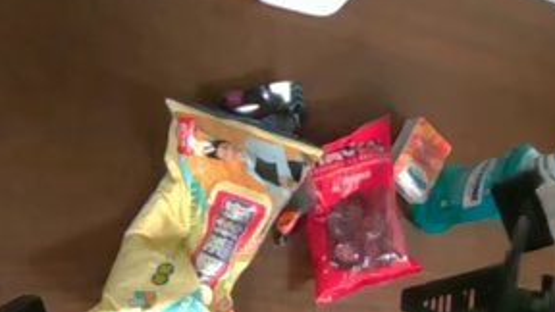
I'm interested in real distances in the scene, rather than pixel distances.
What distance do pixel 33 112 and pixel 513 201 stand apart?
351 mm

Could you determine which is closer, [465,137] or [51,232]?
[51,232]

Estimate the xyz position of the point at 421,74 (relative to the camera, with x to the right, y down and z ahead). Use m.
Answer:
(0.161, -0.091, 0.681)

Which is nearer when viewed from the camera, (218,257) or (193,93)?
(218,257)

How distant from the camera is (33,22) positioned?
0.50 m

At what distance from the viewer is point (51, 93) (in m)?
0.50

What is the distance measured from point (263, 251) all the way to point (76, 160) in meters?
0.17

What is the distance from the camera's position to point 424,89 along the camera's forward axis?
679 millimetres

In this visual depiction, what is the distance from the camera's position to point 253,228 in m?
0.48

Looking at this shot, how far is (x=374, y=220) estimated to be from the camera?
1.858 feet

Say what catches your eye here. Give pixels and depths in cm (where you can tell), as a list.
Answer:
- small orange box (426, 158): 62.8 cm
- teal bottle (482, 187)

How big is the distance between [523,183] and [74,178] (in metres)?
0.33

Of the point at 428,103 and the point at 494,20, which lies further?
the point at 494,20

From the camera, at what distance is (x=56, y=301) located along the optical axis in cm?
47.0

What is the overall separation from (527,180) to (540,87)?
0.51m

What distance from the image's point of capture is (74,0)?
0.52 meters

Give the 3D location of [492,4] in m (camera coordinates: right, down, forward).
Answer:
(0.277, -0.195, 0.767)

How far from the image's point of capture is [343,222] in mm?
560
